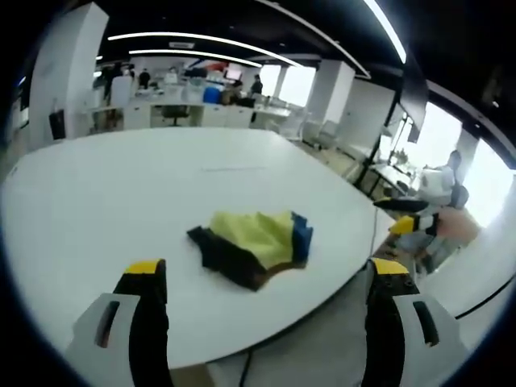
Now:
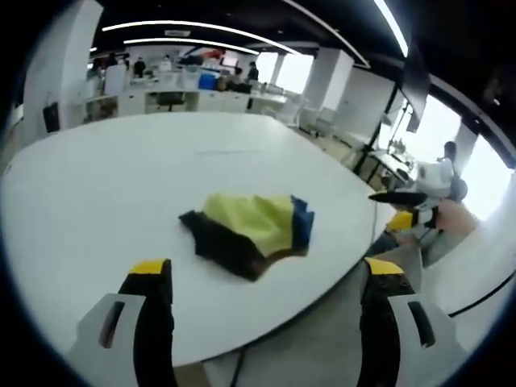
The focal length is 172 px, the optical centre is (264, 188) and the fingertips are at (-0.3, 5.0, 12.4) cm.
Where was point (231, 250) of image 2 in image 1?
[235, 263]
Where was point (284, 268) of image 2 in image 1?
[284, 279]
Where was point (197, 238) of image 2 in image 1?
[203, 251]
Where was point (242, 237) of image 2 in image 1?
[245, 251]
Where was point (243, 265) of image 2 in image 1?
[246, 277]
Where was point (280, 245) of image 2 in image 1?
[281, 259]
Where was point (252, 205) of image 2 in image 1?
[255, 222]
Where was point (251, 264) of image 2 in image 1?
[253, 275]
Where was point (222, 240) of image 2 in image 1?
[227, 254]
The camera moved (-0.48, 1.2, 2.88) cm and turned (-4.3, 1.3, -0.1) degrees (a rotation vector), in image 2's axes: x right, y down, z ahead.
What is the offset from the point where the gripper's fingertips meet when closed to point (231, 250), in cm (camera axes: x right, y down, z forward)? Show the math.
In image 1: (235, 263)
Lens distortion: small
Corrected for the turn = (235, 263) rotated by (4.3, -1.3, 0.1) degrees = (232, 248)
Disparity in y = 248 - 250 = -2 px, too small to triangulate
Estimated depth ≈ 27.6 cm
Right of the camera ≈ -5.6 cm
Down from the camera ≈ 10.5 cm
Offset = (right, down, depth) - fingertips = (-5.6, 10.5, 27.6) - (-0.3, 5.0, 12.4) = (-5.3, 5.5, 15.2) cm
Would the fingertips close on that exact spot? no
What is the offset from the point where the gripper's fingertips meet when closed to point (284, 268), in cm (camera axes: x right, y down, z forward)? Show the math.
In image 1: (284, 279)
Lens distortion: too large to triangulate
Estimated depth ≈ 32.1 cm
Right of the camera ≈ 3.9 cm
Down from the camera ≈ 16.1 cm
Offset = (right, down, depth) - fingertips = (3.9, 16.1, 32.1) - (-0.3, 5.0, 12.4) = (4.2, 11.1, 19.7) cm
Would the fingertips close on that exact spot? no
